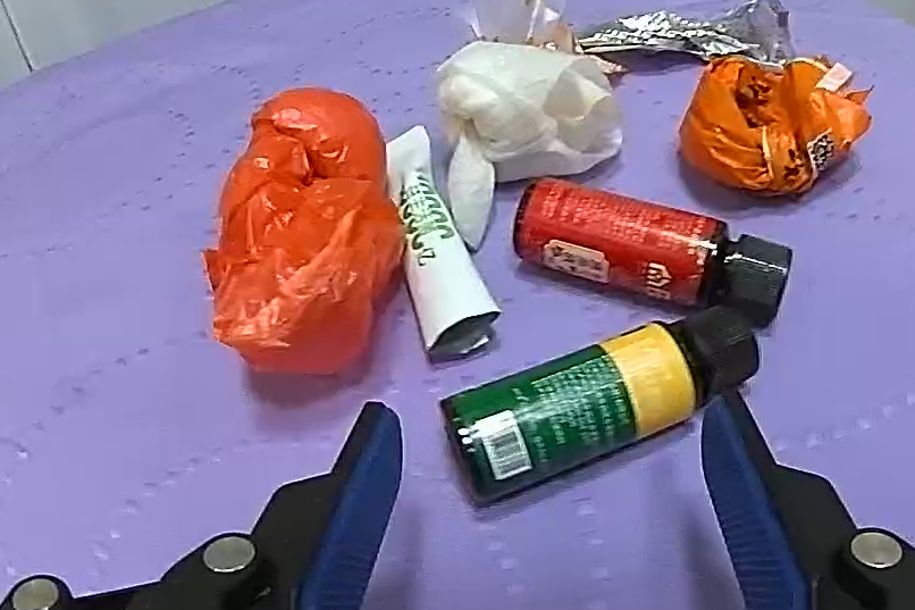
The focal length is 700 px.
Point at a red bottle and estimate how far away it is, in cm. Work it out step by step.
Location: (599, 236)
Edges: (515, 214), (786, 284)
Apparent size = √((786 - 515)² + (284 - 214)²) = 280 px
Real size ≈ 7.1 cm
Depth = focal length · real size / apparent size = 700 · 7.1 / 280 = 17.8 cm
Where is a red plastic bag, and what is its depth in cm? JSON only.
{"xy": [310, 226], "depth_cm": 15.5}
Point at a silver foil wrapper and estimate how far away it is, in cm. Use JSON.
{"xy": [757, 26], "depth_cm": 24.5}
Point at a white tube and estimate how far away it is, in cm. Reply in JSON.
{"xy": [455, 308], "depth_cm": 16.5}
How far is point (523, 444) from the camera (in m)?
0.13
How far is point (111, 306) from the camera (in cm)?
19.2
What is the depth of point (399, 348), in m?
0.18
